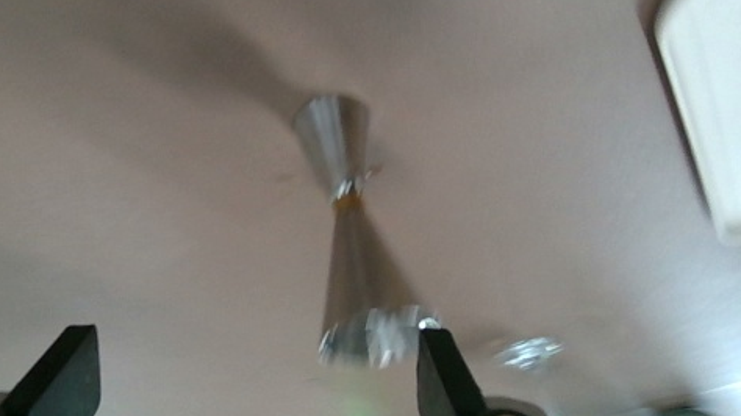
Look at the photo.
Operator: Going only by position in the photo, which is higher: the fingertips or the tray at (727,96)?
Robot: the tray at (727,96)
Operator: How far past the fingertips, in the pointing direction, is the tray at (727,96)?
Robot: about 0.172 m
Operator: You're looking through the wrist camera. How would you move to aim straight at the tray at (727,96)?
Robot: right by 0.247 m and up by 0.071 m
